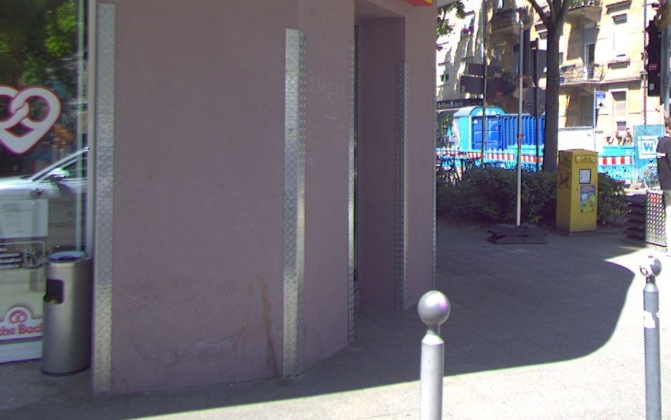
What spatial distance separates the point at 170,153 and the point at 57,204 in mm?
591

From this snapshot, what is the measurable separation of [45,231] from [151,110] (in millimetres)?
771

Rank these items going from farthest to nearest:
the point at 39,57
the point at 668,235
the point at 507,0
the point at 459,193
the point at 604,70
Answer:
the point at 507,0 > the point at 604,70 > the point at 459,193 > the point at 668,235 > the point at 39,57

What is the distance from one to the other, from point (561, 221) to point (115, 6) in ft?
26.4

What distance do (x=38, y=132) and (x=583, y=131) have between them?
28.0 meters

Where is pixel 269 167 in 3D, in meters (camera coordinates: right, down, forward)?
(-0.38, -0.24, 4.38)

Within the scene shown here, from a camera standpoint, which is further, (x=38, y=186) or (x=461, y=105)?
(x=461, y=105)

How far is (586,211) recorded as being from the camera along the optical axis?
34.6 ft

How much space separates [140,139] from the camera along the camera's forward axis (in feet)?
13.3

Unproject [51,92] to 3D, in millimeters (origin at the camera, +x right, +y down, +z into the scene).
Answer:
(-1416, -582, 3893)

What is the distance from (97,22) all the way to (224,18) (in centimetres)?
65

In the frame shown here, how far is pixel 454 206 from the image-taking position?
467 inches

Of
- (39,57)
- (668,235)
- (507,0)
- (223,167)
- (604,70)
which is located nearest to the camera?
(39,57)

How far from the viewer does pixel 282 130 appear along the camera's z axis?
4.50m

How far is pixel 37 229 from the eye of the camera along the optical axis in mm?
3964

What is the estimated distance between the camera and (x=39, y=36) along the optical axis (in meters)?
3.84

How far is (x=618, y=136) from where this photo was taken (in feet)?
98.5

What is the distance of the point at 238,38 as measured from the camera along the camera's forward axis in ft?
13.6

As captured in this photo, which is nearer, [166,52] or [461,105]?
[166,52]

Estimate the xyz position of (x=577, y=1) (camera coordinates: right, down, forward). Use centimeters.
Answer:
(1169, -965, 3295)

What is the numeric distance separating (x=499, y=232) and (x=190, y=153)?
6.32 meters

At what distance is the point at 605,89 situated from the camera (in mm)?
29544
